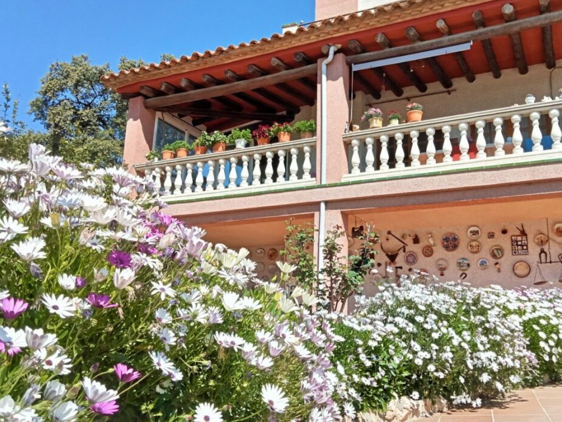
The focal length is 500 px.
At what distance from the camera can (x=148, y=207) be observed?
2.51m

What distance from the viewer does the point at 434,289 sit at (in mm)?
5432

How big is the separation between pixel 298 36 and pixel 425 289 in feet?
15.7

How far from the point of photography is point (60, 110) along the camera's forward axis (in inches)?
779

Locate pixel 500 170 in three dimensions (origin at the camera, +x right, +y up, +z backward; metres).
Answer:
(2.90, 0.54, -6.42)

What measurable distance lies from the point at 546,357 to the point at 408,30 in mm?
4954

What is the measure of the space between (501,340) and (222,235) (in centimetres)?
630

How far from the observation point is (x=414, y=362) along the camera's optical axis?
4207mm

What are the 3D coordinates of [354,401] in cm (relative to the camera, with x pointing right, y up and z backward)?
(59, -150, -393)

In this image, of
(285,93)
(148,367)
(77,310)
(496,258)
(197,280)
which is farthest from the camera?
(285,93)

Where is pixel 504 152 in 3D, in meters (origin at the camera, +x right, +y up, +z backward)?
(3.16, 0.83, -6.89)

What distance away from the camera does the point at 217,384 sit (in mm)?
1751

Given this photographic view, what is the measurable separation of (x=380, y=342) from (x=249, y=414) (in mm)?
2560

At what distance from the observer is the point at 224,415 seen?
1.87 metres

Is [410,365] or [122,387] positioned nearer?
[122,387]

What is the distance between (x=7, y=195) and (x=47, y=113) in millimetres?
20512

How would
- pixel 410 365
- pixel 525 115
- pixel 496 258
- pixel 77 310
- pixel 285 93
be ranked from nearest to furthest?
pixel 77 310, pixel 410 365, pixel 525 115, pixel 496 258, pixel 285 93

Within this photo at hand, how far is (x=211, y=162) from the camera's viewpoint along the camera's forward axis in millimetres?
8893

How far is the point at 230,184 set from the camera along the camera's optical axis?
28.3ft

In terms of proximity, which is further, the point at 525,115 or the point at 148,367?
the point at 525,115

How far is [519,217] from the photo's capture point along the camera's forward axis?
25.8 ft

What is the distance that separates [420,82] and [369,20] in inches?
97.2
